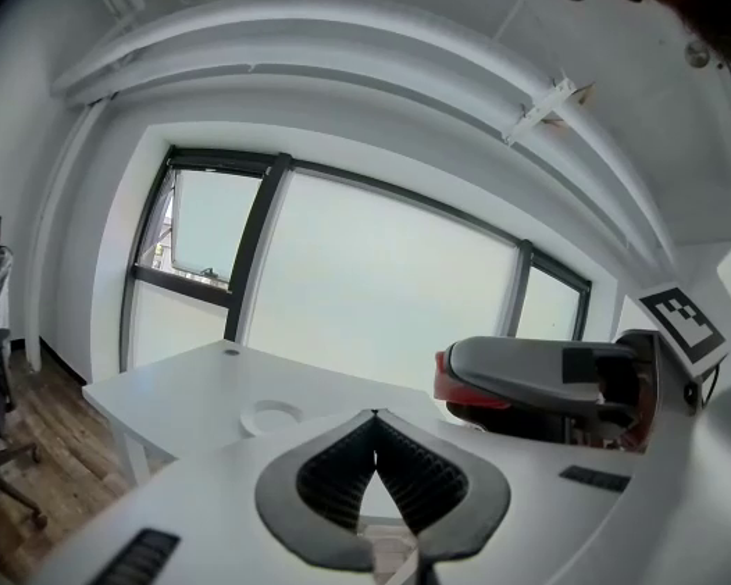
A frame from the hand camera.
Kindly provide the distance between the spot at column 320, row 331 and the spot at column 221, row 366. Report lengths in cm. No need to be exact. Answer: That's roughly 63 centimetres.
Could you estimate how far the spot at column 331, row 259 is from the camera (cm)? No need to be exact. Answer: Close to 117 centimetres.
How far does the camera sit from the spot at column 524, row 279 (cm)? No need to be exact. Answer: Roughly 121 centimetres.
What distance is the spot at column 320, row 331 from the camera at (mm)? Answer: Looks like 1159 millimetres.
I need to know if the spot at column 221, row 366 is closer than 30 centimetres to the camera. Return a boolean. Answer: False
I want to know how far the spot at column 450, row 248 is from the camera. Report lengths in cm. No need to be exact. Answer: It's roughly 124 centimetres from the lens.
